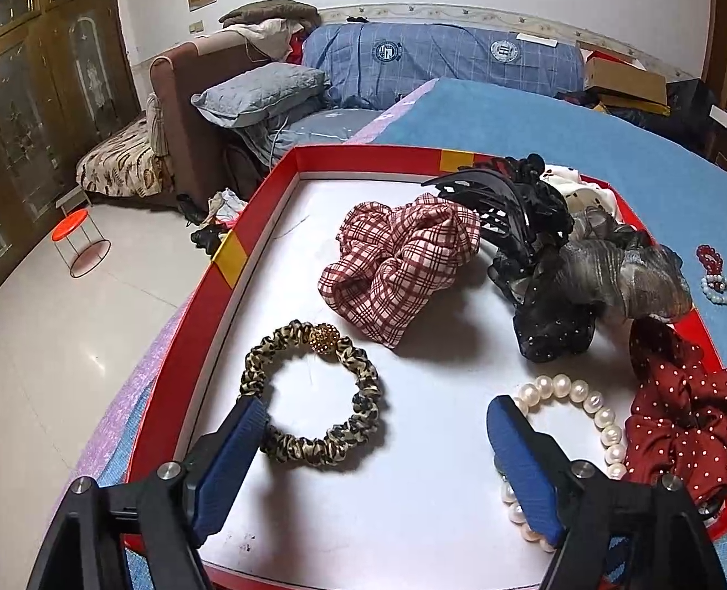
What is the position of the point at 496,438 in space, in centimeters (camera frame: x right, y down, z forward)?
(4.5, 4.8, 10.1)

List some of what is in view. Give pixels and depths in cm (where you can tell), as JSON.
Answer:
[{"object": "sofa", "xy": [435, 61], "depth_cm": 132.0}, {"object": "grey scrunchie", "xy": [618, 277], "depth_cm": 9.5}, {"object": "plaid scrunchie", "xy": [402, 265], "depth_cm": 12.0}, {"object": "red dotted scrunchie", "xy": [685, 409]}, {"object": "pearl bracelet", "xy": [600, 422]}, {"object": "tiled floor", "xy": [20, 337]}]

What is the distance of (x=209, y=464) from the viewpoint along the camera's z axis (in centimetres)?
7.3

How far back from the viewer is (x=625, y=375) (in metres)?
0.13

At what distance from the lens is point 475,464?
111 millimetres

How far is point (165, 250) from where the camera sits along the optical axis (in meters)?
1.55

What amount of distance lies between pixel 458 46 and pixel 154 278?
1.81m

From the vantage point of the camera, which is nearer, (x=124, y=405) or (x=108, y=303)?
(x=124, y=405)

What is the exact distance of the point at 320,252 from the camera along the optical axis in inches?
7.67

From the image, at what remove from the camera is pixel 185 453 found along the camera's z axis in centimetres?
11.4

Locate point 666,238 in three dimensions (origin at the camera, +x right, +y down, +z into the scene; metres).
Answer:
(0.275, -0.056, 0.217)

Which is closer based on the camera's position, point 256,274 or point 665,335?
point 665,335

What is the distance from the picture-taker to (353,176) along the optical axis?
0.25m

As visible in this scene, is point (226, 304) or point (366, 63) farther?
point (366, 63)

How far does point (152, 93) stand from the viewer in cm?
120.8

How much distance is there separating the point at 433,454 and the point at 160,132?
6.005 feet

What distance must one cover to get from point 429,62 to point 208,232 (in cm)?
134.2

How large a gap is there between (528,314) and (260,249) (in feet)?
0.49
